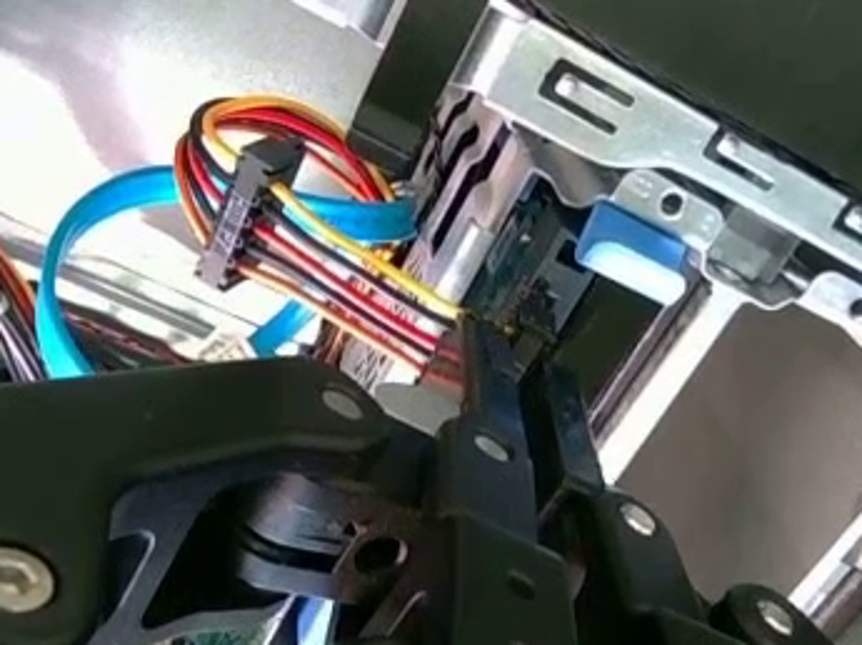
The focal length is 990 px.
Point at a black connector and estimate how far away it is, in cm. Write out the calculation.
Position in the image: (271, 161)
Endpoints: (209, 282), (280, 141)
Span in the image = sqrt((280 - 209)^2 + (282 - 141)^2) = 158 px
Real span ≈ 2.4 cm
Distance = focal length * real span / span in the image = 990 * 2.4 / 158 = 15.0 cm
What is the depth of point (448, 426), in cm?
12.0
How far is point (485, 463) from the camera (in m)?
0.115
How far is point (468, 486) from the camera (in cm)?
10.8
